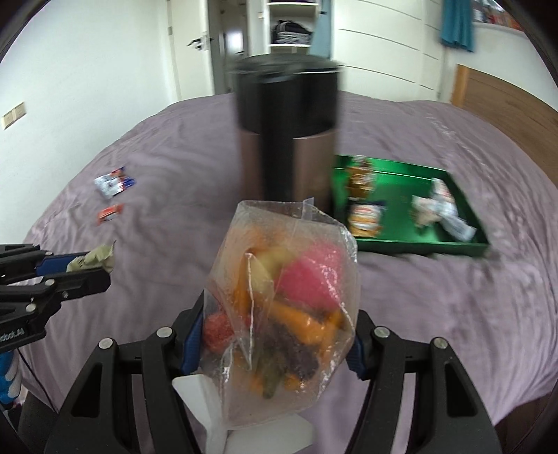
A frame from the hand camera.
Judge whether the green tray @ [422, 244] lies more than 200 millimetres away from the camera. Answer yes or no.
yes
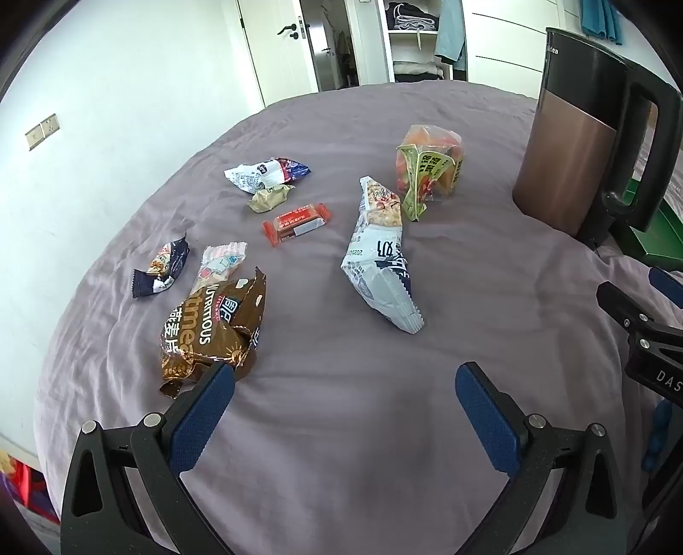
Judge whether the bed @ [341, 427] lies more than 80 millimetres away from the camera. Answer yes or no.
yes
